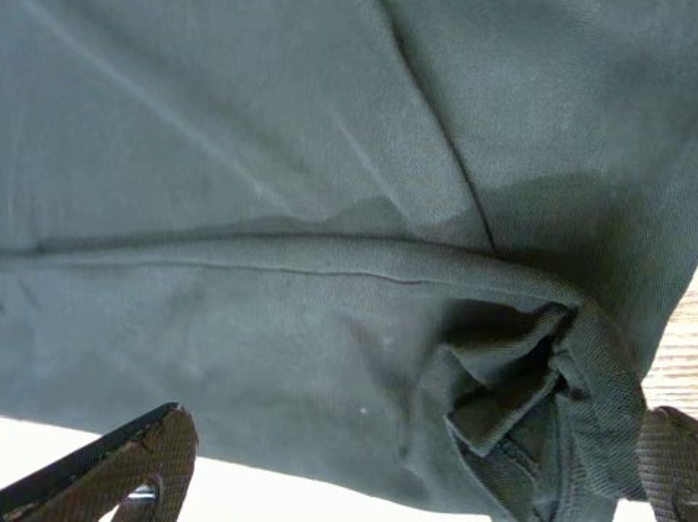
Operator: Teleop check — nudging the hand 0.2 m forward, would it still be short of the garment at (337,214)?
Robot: No
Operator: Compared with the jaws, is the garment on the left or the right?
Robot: Left
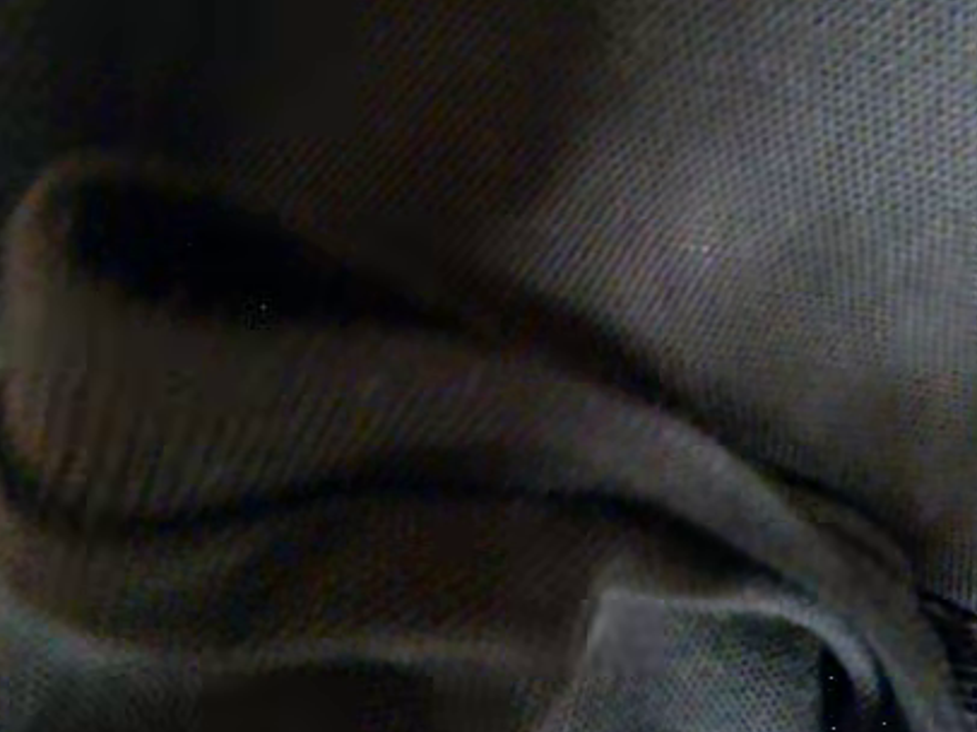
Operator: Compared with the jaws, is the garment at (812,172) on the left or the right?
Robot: Right
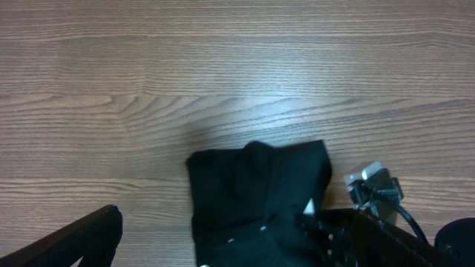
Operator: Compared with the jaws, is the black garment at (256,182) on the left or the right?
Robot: Right
